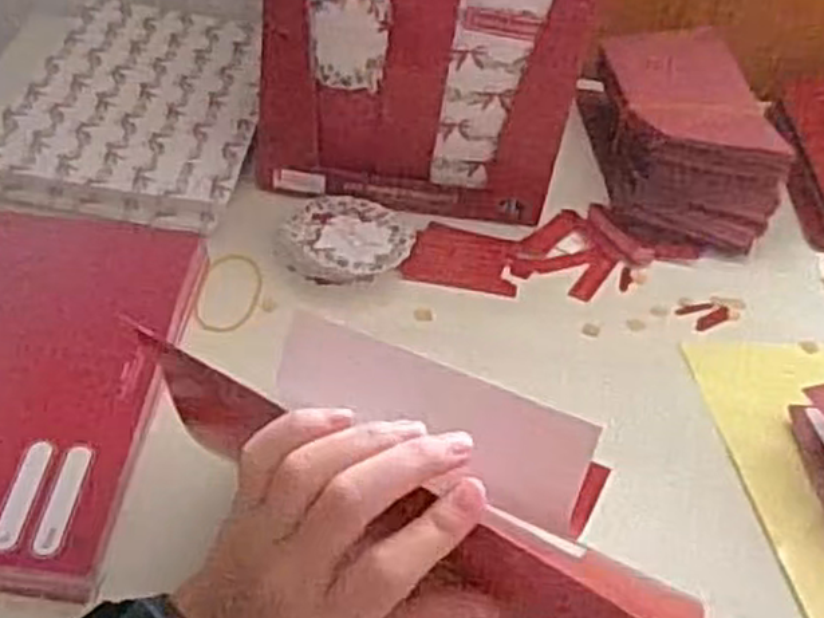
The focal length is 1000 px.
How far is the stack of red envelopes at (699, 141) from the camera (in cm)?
74.7
